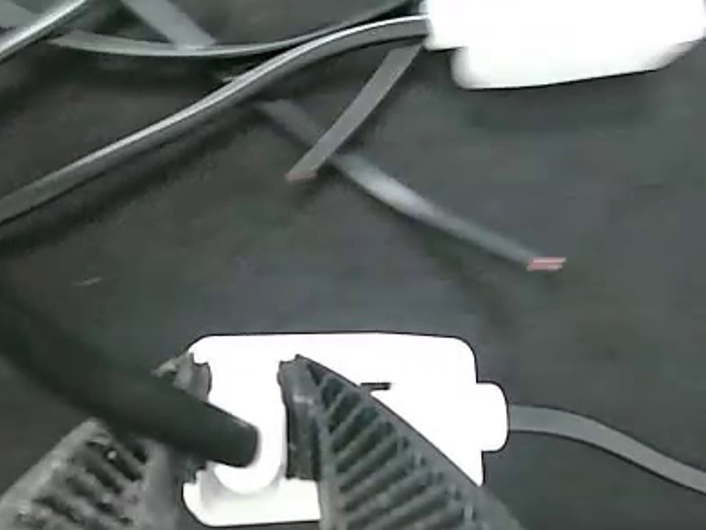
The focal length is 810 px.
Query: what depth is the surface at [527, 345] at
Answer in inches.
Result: 7.5 inches or so.
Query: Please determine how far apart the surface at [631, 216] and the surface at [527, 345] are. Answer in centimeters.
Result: 4.1 centimeters
